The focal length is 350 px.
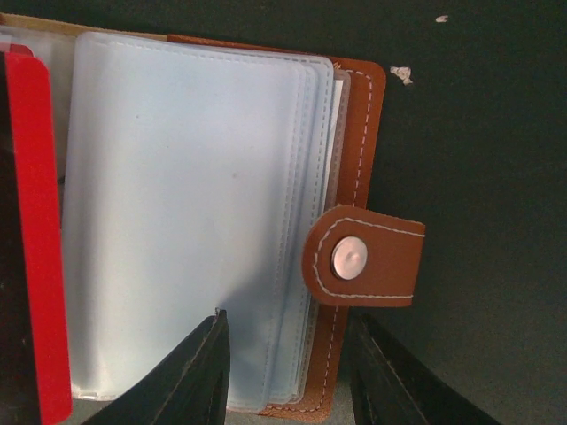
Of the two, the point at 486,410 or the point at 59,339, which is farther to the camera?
the point at 486,410

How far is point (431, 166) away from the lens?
0.098 meters

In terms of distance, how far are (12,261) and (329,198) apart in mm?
75

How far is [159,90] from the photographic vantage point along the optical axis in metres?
0.086

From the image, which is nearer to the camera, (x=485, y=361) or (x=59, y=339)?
(x=59, y=339)

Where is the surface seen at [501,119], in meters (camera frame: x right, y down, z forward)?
(0.062, -0.027, 0.096)

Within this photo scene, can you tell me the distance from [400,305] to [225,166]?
5.6 cm

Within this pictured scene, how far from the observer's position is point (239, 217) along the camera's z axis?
0.090m

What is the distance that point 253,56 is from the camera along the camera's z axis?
0.280 ft

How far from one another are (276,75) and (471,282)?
8.0cm

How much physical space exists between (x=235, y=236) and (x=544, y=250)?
89 millimetres

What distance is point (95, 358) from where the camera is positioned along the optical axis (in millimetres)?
93

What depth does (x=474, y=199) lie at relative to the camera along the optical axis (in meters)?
0.099

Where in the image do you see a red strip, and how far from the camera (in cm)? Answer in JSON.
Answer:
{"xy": [35, 239], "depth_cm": 7.9}

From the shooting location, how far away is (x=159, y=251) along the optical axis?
90 mm

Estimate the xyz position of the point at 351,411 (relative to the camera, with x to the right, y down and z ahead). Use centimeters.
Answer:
(2.2, 6.0, 10.5)

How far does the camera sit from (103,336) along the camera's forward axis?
9.2 cm
